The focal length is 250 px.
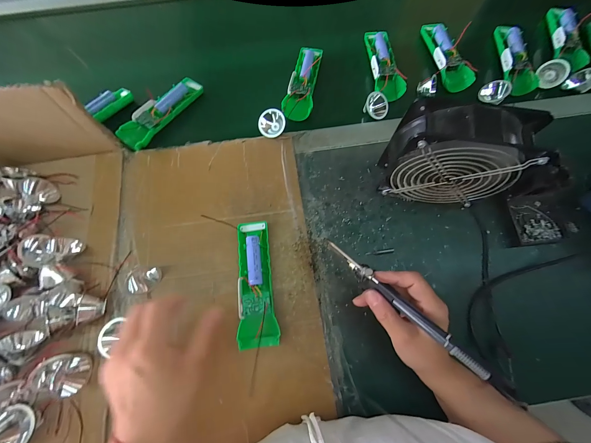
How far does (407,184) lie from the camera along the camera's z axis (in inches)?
13.27

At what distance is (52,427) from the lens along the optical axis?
28.0 cm

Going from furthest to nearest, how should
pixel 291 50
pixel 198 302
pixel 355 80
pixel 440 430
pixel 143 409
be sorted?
pixel 291 50, pixel 355 80, pixel 198 302, pixel 440 430, pixel 143 409

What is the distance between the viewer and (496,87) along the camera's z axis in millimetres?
374

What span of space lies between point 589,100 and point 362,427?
2.062 ft

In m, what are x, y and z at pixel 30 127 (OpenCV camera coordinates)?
(-0.353, -0.125, 0.338)

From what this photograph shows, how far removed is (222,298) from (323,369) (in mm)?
158

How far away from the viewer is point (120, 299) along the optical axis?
335 mm

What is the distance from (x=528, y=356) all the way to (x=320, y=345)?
0.482m

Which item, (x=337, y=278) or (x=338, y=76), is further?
(x=338, y=76)

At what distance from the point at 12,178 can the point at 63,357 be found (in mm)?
255

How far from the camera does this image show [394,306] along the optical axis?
0.271 m

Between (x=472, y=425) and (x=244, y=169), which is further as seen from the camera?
(x=244, y=169)

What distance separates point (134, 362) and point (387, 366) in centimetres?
28.5

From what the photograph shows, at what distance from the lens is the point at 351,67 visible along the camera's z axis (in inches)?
18.36

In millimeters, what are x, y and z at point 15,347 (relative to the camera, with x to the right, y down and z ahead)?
(-326, 146, 295)

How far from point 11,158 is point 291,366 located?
495 mm

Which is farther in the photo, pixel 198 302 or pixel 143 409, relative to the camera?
pixel 198 302

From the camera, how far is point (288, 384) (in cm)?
31.5

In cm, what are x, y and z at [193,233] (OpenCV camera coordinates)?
(-14.9, 1.7, 37.3)

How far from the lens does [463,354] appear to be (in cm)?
23.0

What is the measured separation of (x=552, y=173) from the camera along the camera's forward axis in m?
0.292

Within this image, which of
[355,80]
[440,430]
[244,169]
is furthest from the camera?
[355,80]
